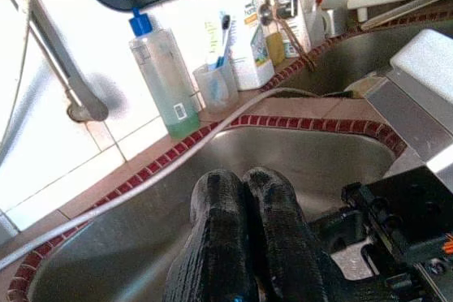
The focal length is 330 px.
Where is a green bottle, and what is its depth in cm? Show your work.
Position in the image: (165, 79)
Edge pixels: (139, 14), (191, 131)
Apparent size = √((191 − 139)² + (131 − 14)²) = 128 px
True size ≈ 20.0 cm
Depth = focal length × true size ÷ apparent size = 330 × 20.0 ÷ 128 = 51.6 cm
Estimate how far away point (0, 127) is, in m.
0.426
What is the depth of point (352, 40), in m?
0.775
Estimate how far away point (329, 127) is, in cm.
45.1
